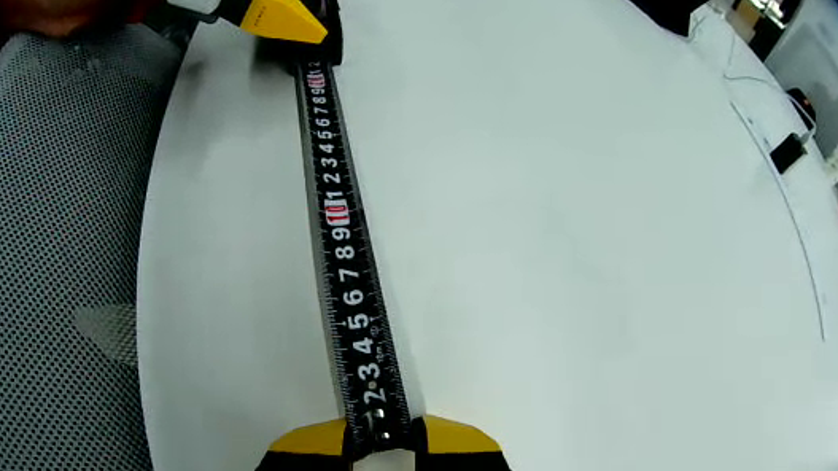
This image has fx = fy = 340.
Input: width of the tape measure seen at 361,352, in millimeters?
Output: 22 mm
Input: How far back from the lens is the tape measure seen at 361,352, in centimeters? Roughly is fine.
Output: 12 cm
